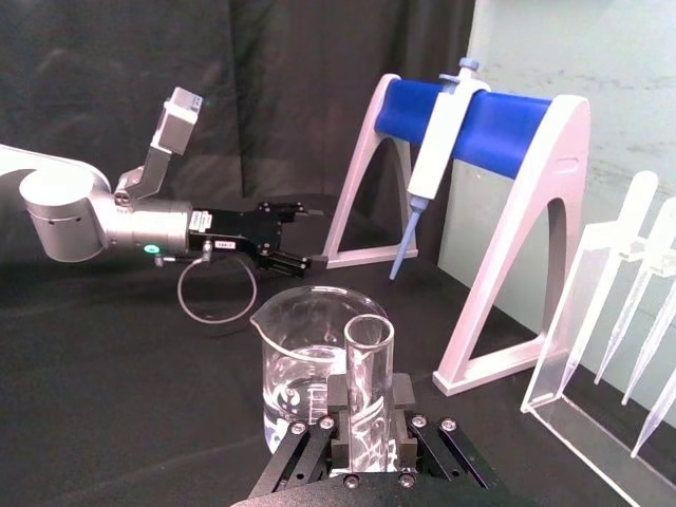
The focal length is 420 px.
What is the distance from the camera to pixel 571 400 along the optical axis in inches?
16.07

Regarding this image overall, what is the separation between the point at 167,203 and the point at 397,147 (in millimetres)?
319

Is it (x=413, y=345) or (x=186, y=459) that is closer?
(x=186, y=459)

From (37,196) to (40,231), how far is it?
4.3 centimetres

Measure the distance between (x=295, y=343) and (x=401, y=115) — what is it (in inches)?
12.55

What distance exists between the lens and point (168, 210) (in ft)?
1.395

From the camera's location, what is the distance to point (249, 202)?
0.881 meters

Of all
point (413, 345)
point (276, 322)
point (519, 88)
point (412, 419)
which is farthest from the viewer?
point (519, 88)

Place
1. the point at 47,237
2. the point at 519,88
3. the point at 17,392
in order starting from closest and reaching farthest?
the point at 17,392 < the point at 47,237 < the point at 519,88

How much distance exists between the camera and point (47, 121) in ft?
2.302

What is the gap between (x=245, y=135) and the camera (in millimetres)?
849

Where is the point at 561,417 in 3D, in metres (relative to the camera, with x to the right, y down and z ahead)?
(0.208, 0.152, 0.382)

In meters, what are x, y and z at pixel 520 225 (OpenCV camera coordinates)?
(0.152, -0.024, 0.345)

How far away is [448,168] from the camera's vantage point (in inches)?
37.55

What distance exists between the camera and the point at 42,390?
1.231 ft

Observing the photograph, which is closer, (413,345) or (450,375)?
(450,375)

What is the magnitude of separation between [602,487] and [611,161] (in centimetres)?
54.8

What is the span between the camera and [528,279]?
2.883 feet

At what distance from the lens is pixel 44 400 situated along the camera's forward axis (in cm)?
36.4

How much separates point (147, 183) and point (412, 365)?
0.326 m

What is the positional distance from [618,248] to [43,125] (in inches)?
33.10

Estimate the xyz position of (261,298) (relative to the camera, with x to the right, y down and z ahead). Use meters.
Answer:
(-0.097, 0.057, 0.533)

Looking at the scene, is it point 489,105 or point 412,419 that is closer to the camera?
point 412,419
